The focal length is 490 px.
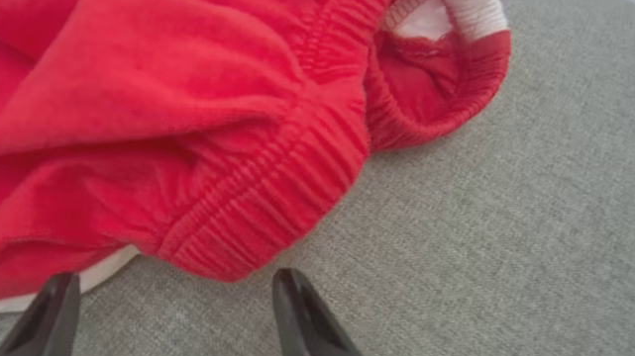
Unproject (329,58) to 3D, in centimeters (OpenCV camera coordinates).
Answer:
(0.2, -2.6, 11.3)

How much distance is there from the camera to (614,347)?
5.70 inches

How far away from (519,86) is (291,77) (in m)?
0.118

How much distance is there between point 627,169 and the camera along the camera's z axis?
0.190 metres

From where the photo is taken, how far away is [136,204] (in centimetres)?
10.2

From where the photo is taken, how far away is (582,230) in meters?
0.165

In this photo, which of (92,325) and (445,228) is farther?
(445,228)

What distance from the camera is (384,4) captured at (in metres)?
0.123

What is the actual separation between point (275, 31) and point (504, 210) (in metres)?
0.088

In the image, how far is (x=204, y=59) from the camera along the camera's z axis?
10.3cm

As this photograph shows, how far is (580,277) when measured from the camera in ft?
0.507

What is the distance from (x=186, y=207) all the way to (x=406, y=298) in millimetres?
64

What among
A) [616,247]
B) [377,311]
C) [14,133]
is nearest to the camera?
[14,133]

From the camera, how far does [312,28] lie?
0.380 feet

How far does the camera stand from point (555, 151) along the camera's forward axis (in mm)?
183

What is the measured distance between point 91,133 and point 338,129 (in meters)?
0.051

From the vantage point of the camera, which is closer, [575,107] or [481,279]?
[481,279]

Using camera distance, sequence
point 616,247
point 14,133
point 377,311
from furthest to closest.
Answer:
1. point 616,247
2. point 377,311
3. point 14,133

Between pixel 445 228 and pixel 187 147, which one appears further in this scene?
pixel 445 228

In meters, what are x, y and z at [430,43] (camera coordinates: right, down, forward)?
(0.031, -0.038, 0.156)

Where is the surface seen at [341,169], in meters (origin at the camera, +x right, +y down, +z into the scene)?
(0.004, -0.001, 0.106)

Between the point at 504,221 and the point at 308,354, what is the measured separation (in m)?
0.096
